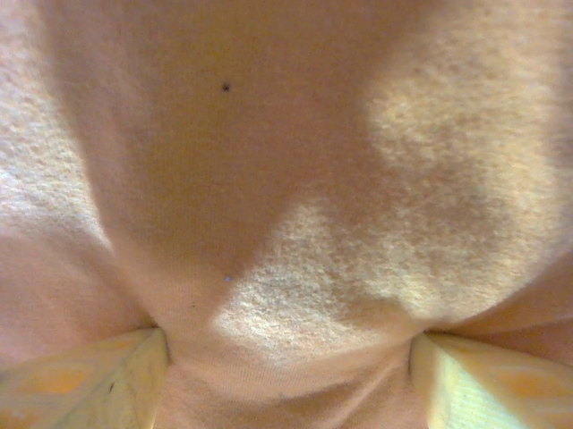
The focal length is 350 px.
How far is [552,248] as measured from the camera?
76 mm

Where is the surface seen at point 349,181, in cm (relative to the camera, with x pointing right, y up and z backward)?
(1.3, 0.7, -7.1)

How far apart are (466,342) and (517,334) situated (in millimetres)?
18

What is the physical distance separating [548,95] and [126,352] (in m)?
0.097

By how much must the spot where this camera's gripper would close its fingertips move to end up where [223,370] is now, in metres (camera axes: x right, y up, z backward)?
(-0.018, -0.013, -0.001)

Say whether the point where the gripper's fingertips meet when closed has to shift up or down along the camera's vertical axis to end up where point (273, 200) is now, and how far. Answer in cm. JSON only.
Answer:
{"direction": "up", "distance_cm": 3.3}

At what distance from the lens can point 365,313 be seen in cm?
8.0

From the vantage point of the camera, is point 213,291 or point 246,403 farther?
point 246,403

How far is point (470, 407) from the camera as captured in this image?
0.066 metres

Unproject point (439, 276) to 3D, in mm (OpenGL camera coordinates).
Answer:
(34, -14, -77)

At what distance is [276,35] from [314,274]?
0.160ft

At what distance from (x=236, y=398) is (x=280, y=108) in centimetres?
8.5

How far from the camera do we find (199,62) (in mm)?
63

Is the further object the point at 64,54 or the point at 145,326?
the point at 145,326

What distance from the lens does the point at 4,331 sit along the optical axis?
0.096m

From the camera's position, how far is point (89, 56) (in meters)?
0.063

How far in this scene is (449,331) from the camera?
0.283 ft

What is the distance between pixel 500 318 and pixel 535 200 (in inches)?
1.22

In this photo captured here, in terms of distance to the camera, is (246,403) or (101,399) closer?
(101,399)

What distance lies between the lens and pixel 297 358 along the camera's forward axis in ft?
0.290

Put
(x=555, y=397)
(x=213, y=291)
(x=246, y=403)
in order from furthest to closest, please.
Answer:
(x=246, y=403)
(x=213, y=291)
(x=555, y=397)

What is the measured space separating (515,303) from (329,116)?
62 mm

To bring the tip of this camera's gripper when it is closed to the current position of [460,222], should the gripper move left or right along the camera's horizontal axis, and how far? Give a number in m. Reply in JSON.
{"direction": "right", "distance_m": 0.035}

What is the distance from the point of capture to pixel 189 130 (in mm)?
68

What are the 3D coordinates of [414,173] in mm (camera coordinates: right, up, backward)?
(25, 8, -70)

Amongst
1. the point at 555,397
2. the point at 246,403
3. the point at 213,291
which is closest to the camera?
the point at 555,397

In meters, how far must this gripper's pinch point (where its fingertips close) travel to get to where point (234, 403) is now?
0.035
